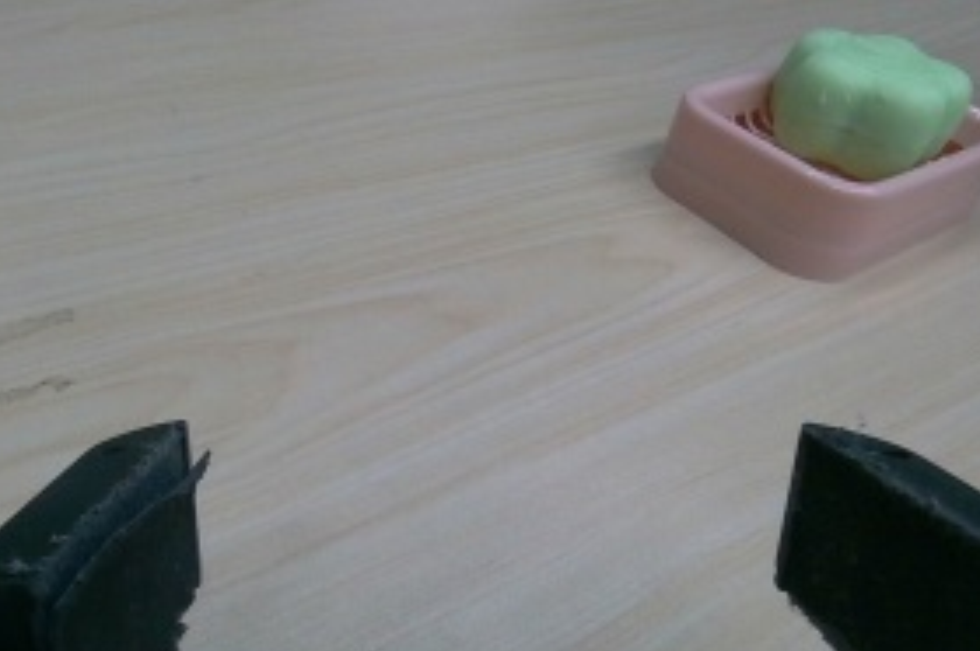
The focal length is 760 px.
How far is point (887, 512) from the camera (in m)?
0.080
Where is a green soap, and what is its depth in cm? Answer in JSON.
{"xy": [869, 99], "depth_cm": 25.7}
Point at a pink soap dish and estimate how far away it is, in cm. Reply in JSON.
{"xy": [824, 222], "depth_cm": 25.1}
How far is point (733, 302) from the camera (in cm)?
25.0
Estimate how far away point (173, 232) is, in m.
0.240
